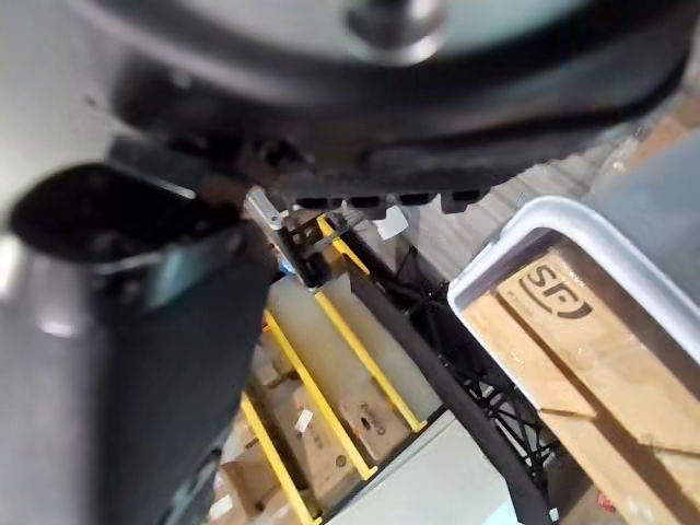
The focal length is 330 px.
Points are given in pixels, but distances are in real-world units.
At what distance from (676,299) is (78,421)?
1.127ft

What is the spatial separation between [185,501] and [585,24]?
4.05 inches

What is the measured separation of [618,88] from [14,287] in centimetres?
8.4

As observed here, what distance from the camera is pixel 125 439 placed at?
0.152 ft

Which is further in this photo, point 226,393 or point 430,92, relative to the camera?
point 226,393

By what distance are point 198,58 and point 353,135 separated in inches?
0.90

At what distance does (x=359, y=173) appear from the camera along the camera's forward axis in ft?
0.197

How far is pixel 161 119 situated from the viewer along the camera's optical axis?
0.162ft

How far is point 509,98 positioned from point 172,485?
0.085m

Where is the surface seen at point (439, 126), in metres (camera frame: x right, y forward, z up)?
(0.012, 0.049, 0.021)

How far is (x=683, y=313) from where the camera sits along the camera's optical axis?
24.4 cm

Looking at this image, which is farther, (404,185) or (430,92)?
(404,185)

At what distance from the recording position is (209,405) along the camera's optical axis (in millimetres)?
61

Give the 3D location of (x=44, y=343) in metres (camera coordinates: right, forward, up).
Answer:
(-0.038, 0.039, -0.009)

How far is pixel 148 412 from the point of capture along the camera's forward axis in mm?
48

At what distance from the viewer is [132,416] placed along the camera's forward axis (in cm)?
4.6

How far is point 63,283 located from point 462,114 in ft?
0.184

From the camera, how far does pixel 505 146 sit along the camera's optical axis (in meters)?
0.053

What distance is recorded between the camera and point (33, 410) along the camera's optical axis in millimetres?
41

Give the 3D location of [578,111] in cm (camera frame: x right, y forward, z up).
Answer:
(3.3, 4.9, 2.4)

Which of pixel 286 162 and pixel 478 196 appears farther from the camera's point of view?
pixel 478 196
